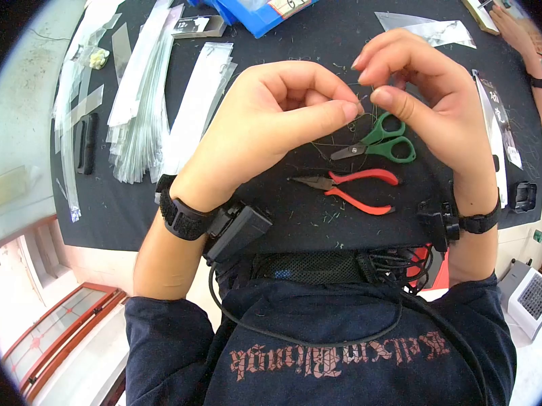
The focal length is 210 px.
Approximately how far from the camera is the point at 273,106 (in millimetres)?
126

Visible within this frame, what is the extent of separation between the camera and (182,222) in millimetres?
160

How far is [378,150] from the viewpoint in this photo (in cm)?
19.8

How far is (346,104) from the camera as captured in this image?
0.388 feet

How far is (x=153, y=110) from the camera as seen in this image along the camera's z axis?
21.6 cm

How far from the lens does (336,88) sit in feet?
0.40

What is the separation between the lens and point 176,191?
15.1 centimetres

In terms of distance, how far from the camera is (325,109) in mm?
111

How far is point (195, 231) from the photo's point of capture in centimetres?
17.2
